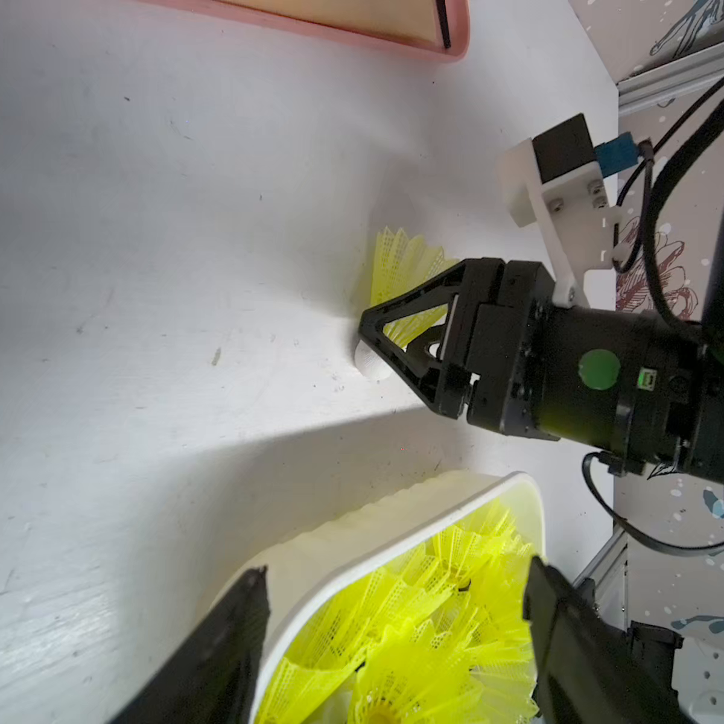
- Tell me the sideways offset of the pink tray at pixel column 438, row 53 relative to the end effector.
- 2.5cm right.
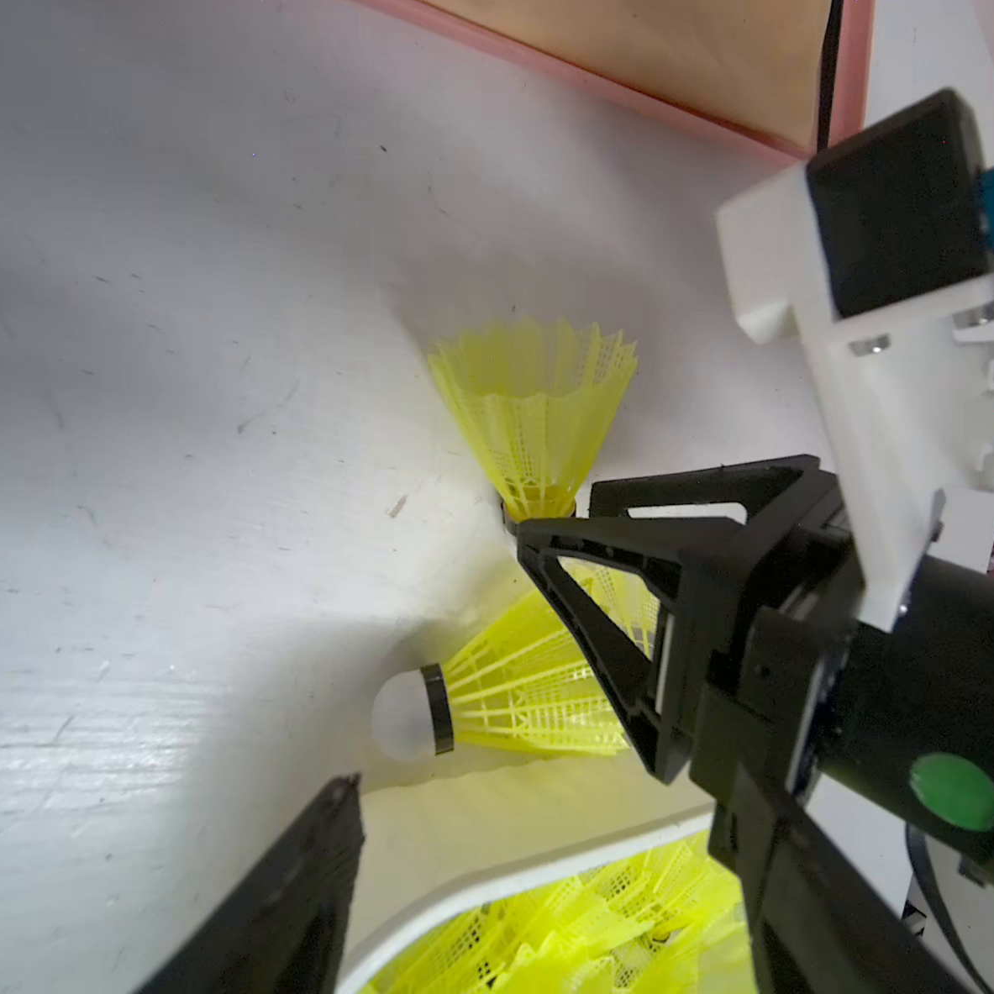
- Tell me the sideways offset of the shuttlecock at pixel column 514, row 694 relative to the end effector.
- 1.3cm left.
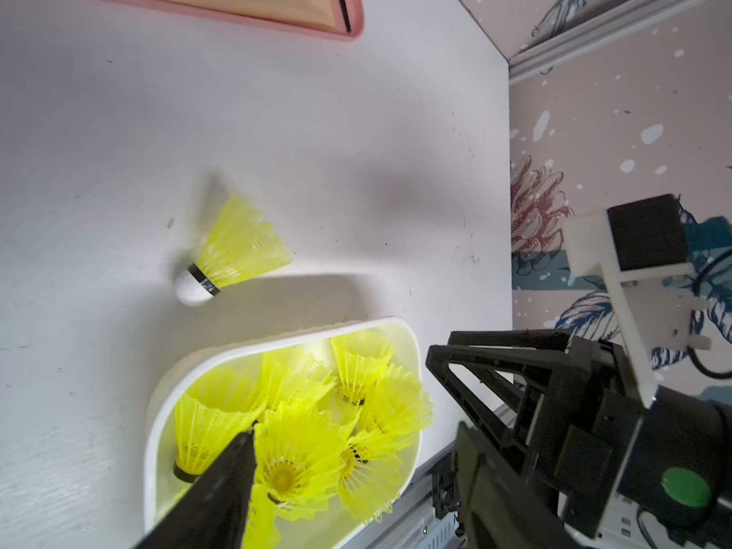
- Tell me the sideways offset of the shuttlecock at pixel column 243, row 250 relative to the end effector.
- 8.4cm left.
